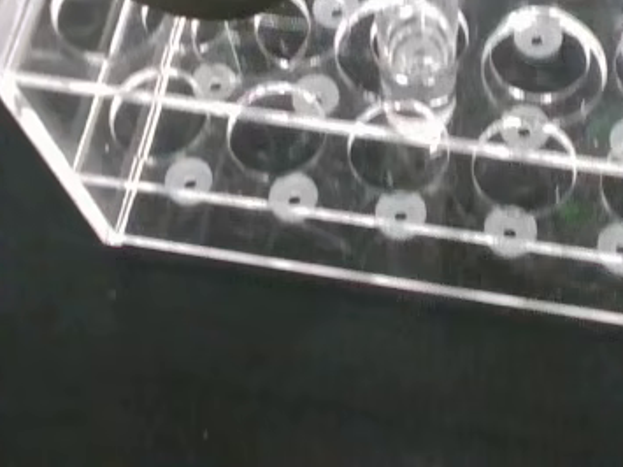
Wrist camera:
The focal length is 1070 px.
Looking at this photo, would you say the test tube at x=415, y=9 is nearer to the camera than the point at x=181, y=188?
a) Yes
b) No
a

